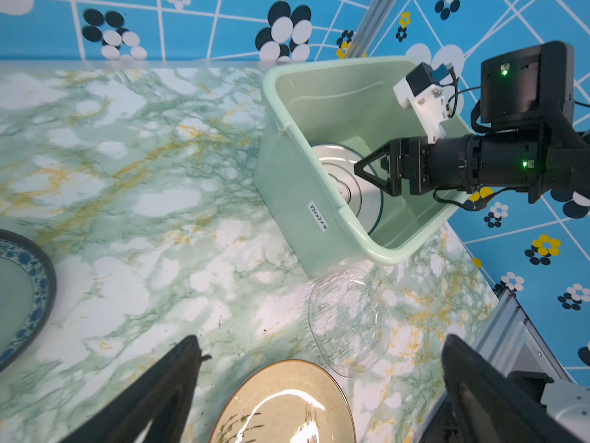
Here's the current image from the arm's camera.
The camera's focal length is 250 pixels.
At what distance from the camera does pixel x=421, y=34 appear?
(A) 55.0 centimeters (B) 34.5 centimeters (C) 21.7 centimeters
A
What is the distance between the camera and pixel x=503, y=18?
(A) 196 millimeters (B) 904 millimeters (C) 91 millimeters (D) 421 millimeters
D
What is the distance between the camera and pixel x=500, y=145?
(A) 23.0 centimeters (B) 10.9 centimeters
A
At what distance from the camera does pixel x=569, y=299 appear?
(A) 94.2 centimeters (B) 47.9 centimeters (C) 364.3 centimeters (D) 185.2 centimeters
B
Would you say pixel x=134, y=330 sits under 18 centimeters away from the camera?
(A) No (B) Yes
A
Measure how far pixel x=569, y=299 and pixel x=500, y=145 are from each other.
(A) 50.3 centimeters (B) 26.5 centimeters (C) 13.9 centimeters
A
